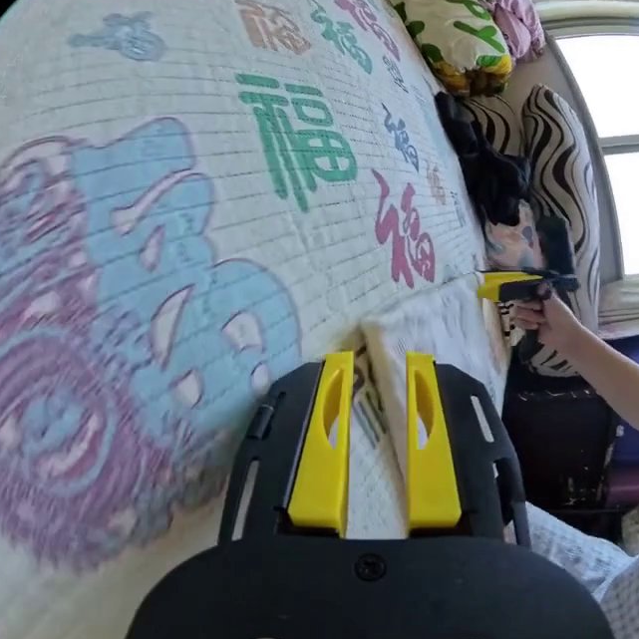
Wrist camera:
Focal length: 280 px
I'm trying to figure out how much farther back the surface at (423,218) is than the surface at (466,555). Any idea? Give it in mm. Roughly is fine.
The surface at (423,218) is 234 millimeters farther back.

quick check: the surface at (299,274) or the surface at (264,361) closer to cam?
It's the surface at (264,361).

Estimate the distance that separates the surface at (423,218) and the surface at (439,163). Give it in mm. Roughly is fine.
Roughly 180 millimeters.

